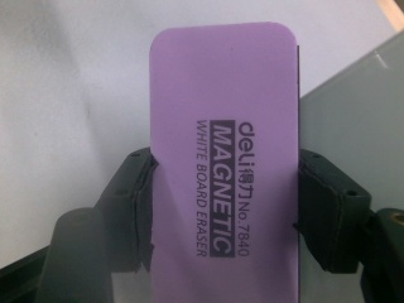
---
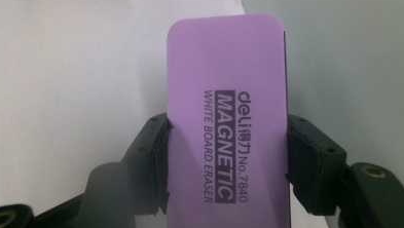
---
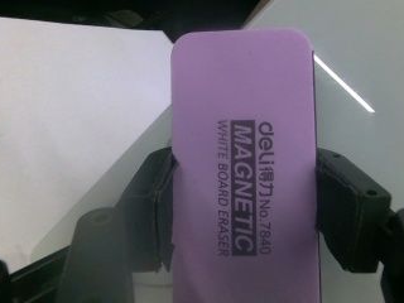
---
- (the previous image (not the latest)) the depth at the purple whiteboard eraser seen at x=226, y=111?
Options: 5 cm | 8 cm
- 8 cm
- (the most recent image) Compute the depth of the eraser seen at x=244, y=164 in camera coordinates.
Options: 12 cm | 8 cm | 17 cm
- 8 cm
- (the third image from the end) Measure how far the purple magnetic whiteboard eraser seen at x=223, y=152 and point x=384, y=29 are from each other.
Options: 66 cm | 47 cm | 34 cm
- 34 cm
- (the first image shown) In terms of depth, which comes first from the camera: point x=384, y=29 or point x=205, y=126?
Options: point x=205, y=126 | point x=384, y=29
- point x=205, y=126
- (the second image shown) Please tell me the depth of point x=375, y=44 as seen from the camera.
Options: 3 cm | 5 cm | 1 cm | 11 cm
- 11 cm
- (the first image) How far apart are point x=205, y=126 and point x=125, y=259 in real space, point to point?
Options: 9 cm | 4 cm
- 4 cm
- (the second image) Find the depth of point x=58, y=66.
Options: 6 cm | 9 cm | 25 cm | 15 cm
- 15 cm
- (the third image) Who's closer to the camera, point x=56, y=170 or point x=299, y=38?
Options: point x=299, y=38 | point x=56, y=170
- point x=299, y=38
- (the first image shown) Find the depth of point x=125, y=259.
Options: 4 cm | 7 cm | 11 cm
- 7 cm
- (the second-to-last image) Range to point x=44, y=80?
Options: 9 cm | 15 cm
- 15 cm
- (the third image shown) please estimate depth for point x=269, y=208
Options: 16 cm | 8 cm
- 8 cm
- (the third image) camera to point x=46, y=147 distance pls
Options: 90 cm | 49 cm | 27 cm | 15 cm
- 27 cm
